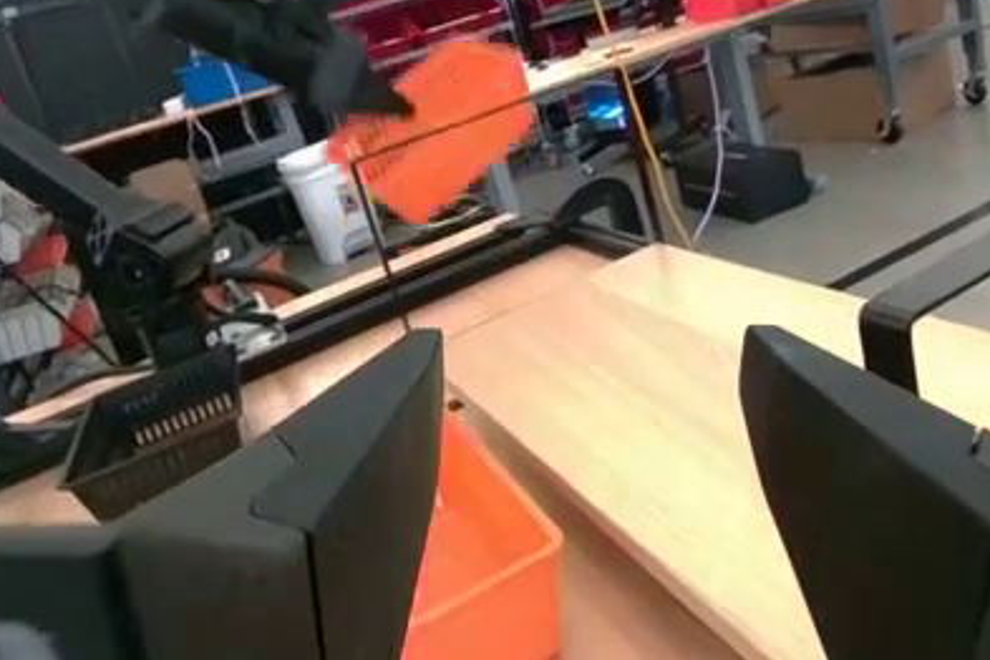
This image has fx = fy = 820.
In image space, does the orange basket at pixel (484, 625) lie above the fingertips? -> No.
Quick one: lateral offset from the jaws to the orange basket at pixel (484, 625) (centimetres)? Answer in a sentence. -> Relative to the jaws, the side-to-side position of the orange basket at pixel (484, 625) is 2.1 cm left.
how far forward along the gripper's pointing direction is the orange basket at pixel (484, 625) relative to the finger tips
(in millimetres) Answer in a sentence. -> Projected onto the approach axis, the distance from the fingertips to the orange basket at pixel (484, 625) comes to 133 mm.
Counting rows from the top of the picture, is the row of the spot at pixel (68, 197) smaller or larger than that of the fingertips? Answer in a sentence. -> The row number is smaller for the spot at pixel (68, 197).
